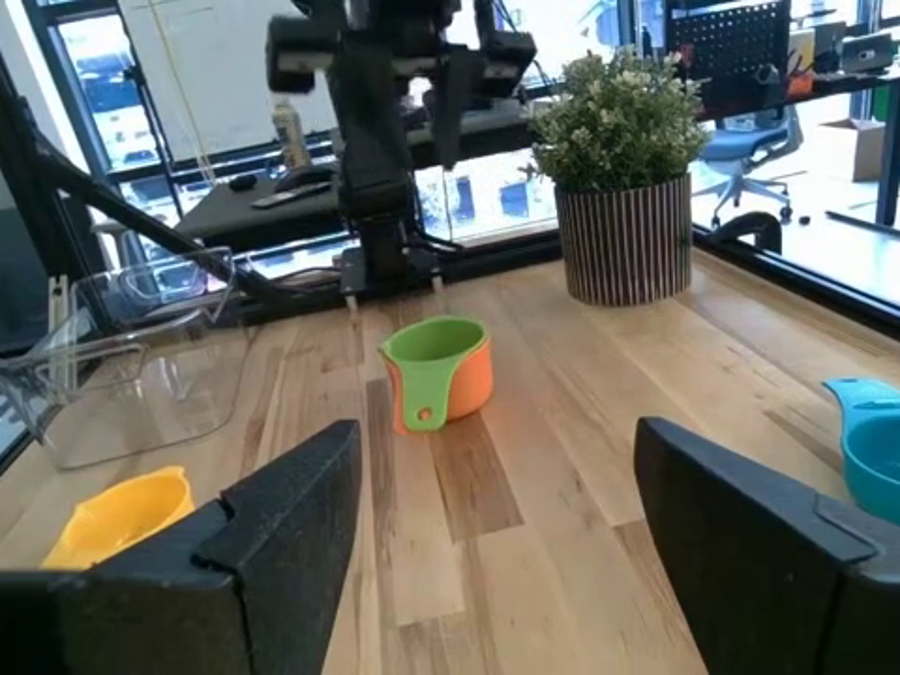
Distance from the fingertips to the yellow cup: 35.5 cm.
